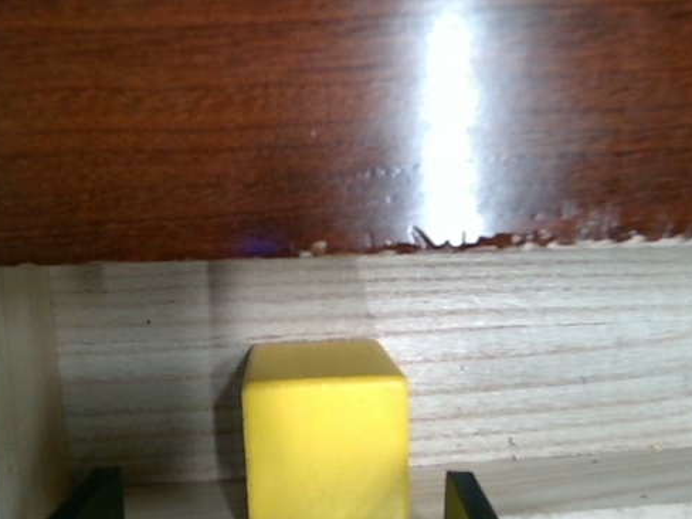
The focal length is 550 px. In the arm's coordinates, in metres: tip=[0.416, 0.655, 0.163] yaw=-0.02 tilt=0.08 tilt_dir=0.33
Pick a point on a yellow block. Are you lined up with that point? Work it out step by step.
Yellow block: pixel (326, 403)
Going straight down, the gripper lands at: (289, 484)
Error right in the image ~ 0.011 m
Error up in the image ~ 0.025 m
Image right, in the arm's axes = (cos(yaw), sin(yaw)) = (cos(-0.02), sin(-0.02)) = (1.000, -0.020)
Image up, in the arm's axes = (-sin(yaw), cos(yaw)) = (0.020, 1.000)
Move = error right * image right + error up * image up = 0.011 * (1.000, -0.020) + 0.025 * (0.020, 1.000) = (0.011, 0.025) m
New position = tip + move = (0.416, 0.655) + (0.011, 0.025) = (0.427, 0.680) m
Distance to move = sqrt(0.011**2 + 0.025**2) = 0.027 m
Lined up (within 0.02 m)? 0.027 >= 0.02, so no
